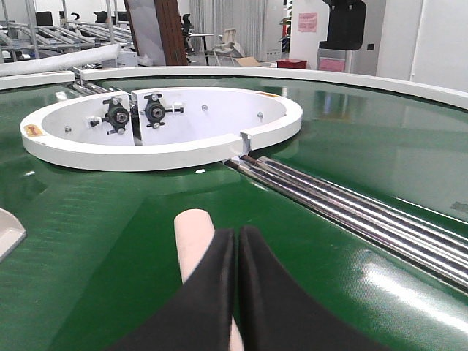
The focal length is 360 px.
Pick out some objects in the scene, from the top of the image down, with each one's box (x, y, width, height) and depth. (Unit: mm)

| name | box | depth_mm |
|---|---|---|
| white plastic part | [0, 44, 120, 33] | 1819 |
| white plastic part | [80, 66, 388, 43] | 1070 |
| white plastic part | [0, 71, 75, 20] | 1306 |
| white plastic part | [20, 88, 282, 83] | 1154 |
| metal rod | [230, 162, 238, 129] | 383 |
| white plastic part | [0, 208, 26, 54] | 440 |
| white plastic part | [174, 209, 70, 142] | 347 |

